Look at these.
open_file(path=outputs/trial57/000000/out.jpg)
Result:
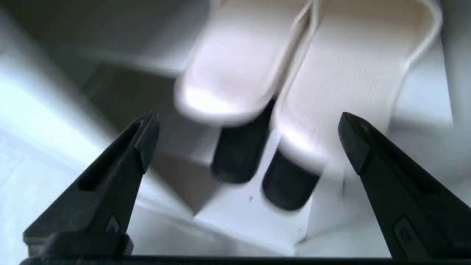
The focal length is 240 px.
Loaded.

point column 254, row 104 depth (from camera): 20.8 centimeters.
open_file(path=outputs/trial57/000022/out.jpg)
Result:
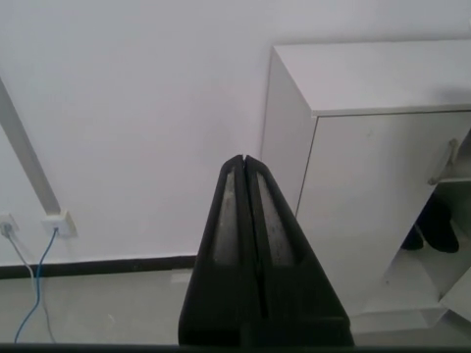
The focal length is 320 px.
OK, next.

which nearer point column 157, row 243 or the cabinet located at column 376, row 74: The cabinet located at column 376, row 74.
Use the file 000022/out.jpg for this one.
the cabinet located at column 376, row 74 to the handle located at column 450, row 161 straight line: 17.2 centimeters.
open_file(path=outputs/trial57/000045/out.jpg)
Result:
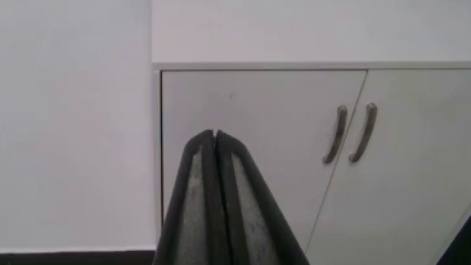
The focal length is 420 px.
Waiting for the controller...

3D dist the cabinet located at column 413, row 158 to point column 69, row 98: 56.7 centimeters.
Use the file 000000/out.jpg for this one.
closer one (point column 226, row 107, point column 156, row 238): Point column 226, row 107.
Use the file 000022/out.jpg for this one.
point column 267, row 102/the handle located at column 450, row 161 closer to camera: The handle located at column 450, row 161.
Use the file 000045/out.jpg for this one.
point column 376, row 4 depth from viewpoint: 64.4 centimeters.
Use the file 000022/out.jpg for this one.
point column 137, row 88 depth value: 64.1 centimeters.
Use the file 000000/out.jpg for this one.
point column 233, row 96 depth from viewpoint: 21.0 centimeters.
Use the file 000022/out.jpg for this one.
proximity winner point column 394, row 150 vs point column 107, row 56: Point column 394, row 150.
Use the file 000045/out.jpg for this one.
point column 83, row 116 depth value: 77.6 centimeters.
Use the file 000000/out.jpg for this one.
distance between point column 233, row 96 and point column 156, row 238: 58.1 centimeters.
